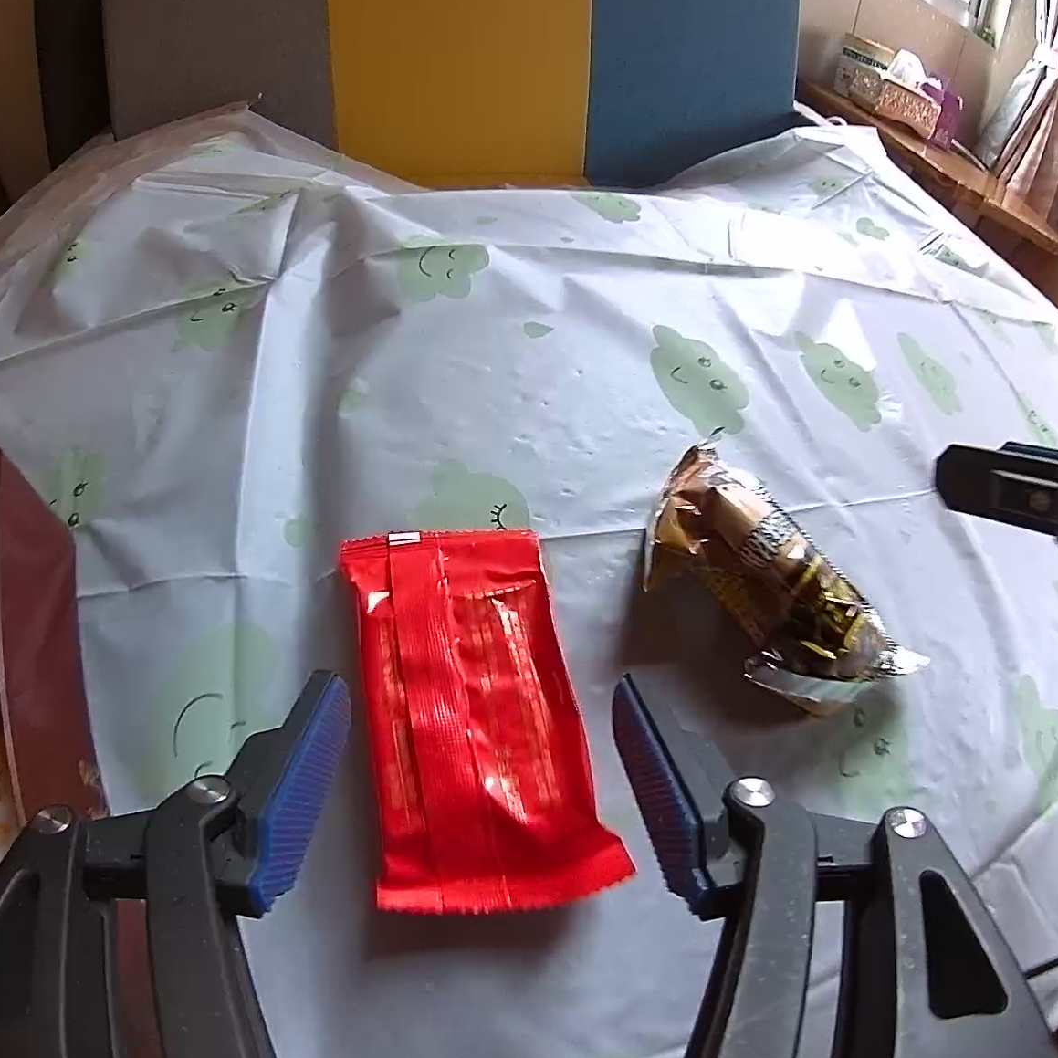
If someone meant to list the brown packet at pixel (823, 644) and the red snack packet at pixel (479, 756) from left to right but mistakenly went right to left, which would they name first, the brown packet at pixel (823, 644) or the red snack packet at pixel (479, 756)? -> The brown packet
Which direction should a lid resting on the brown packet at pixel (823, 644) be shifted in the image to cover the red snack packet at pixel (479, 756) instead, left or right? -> Left
